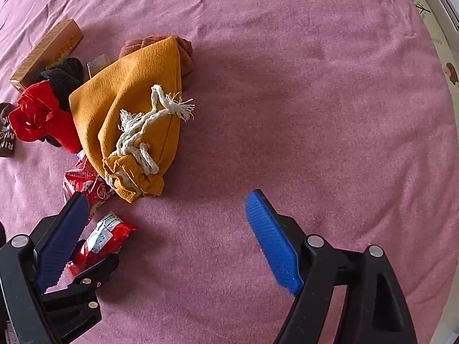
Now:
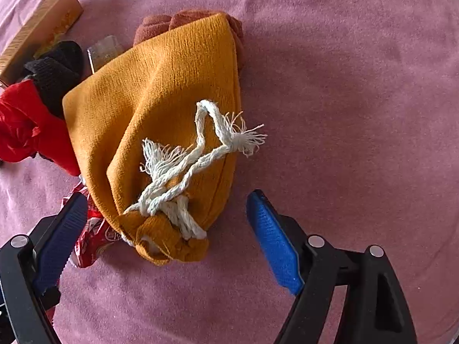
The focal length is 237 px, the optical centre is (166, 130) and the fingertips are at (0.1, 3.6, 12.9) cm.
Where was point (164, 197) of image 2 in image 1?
[131, 139]
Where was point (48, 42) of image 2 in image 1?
[56, 59]
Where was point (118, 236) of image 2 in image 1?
[104, 193]
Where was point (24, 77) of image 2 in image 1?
[41, 81]
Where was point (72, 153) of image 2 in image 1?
[74, 130]
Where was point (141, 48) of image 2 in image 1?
[123, 59]
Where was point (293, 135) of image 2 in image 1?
[226, 115]
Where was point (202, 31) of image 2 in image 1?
[158, 47]
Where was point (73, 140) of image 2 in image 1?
[75, 120]
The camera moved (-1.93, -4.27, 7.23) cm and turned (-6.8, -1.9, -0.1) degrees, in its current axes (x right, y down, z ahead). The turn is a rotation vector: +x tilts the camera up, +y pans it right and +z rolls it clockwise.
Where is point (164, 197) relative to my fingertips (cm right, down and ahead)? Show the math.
In image 1: (131, 139)
Lens distortion: small
With the camera's turn undone = (131, 139) rotated by (6.8, 1.9, 0.1) degrees = (139, 111)
Shift in y = 111 - 197 = -86 px
Pixels from centre = 111 - 130 = -19 px
Depth = (focal length × move down - pixels from centre × move ahead) / shift = (237 × (-4.27) - (-19) × 7.23) / (-86) = (-1011.99 - (-137.37)) / (-86) = -874.62 / (-86) = 10.2 cm
Right of the camera = (x - centre x) × depth / focal length = (164 - 166) × 10.2 / 237 = -0.1 cm
Down from the camera = (y - centre y) × depth / focal length = (197 - 130) × 10.2 / 237 = 2.9 cm
From the fingertips = (right, down, depth) - fingertips = (-0.1, 2.9, 10.2) - (0.1, 3.6, 12.9) = (-0.2, -0.7, -2.7) cm
Between the fingers? maybe
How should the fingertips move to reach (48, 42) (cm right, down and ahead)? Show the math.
In image 1: (56, 59)
Lens distortion: too large to triangulate
Depth by eye ≈ 21.4 cm
Right of the camera ≈ -12.3 cm
Down from the camera ≈ -9.2 cm
From the fingertips = (right, down, depth) - fingertips = (-12.3, -9.2, 21.4) - (0.1, 3.6, 12.9) = (-12.4, -12.8, 8.5) cm
Between the fingers? no
